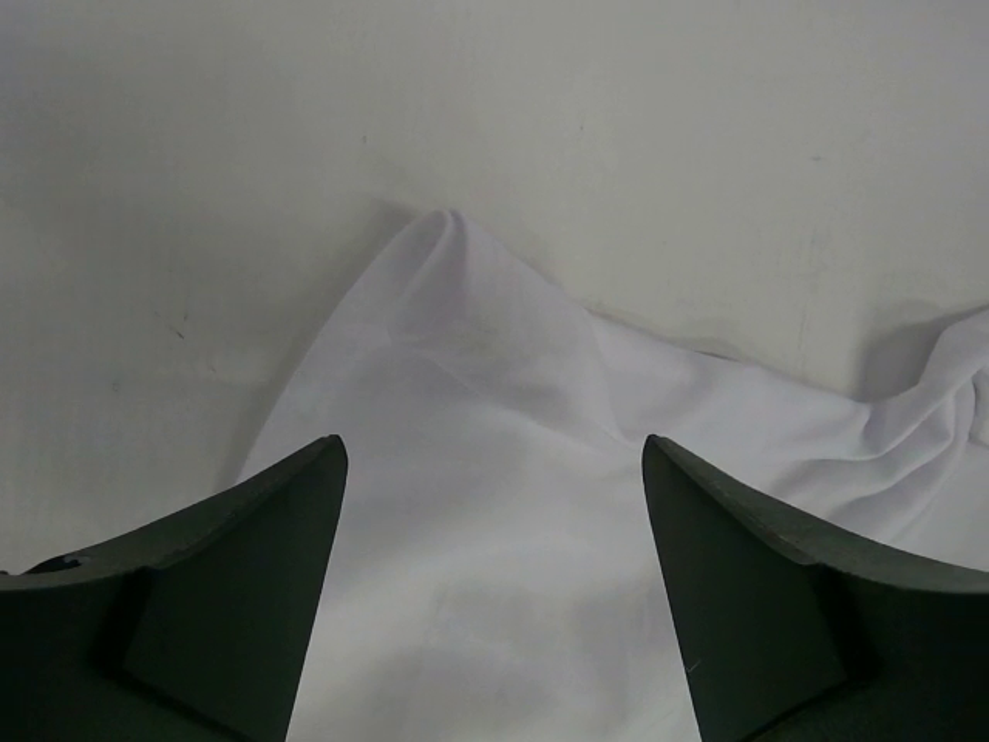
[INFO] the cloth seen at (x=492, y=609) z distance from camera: 21.4 cm.
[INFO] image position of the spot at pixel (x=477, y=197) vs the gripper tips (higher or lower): Higher.
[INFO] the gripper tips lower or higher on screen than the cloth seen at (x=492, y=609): Higher.
